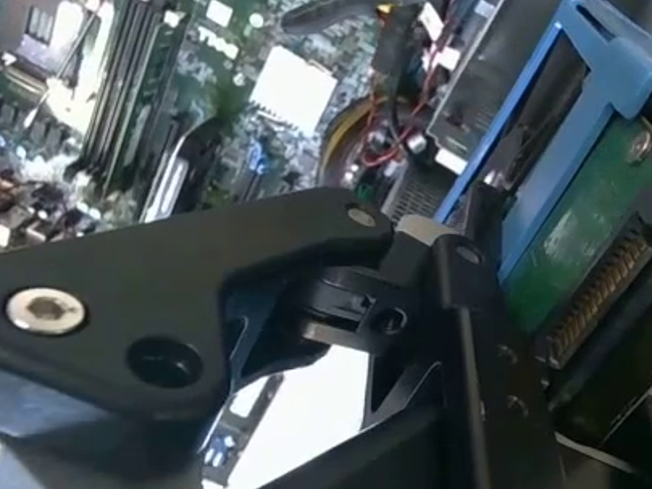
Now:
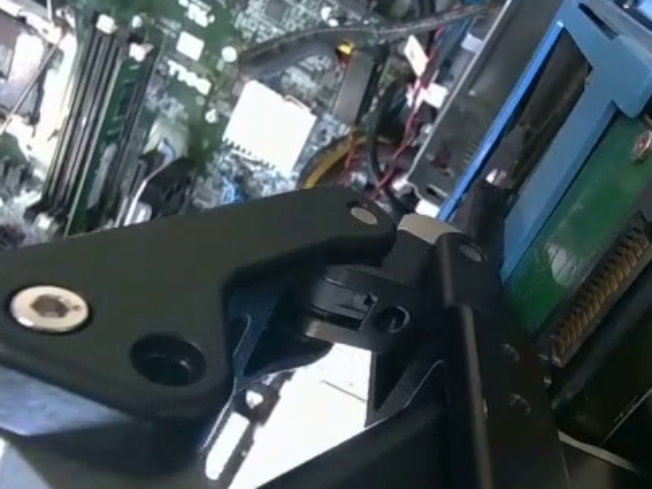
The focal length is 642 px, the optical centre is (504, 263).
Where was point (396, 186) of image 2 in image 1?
[412, 144]
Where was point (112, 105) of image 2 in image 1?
[149, 68]
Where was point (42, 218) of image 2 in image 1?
[81, 176]
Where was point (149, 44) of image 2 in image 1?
[181, 11]
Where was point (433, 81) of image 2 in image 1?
[447, 45]
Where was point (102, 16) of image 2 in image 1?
out of view
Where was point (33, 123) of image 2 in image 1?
[72, 86]
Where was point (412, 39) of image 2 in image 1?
[428, 6]
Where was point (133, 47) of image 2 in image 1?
[167, 14]
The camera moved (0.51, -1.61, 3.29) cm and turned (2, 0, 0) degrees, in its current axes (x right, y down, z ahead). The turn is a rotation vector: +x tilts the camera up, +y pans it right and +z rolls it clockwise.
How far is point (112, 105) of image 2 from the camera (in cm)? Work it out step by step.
Match in image 1: (149, 68)
Lens distortion: small
Corrected for the turn = (149, 68) rotated by (-2, 0, 0) degrees = (153, 92)
Parallax in x = 153 − 112 = 41 px
Pixels from centre = 153 − 504 = -351 px
Depth = (focal length × move right − pixels from centre × move ahead) / parallax = (642 × 0.51 − (-351) × 3.29) / 41 = (327.42 − (-1154.79)) / 41 = 1482.21 / 41 = 36.2 cm
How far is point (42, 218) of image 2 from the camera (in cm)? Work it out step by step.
Match in image 1: (81, 176)
Lens distortion: too large to triangulate
Depth by eye ≈ 40.8 cm
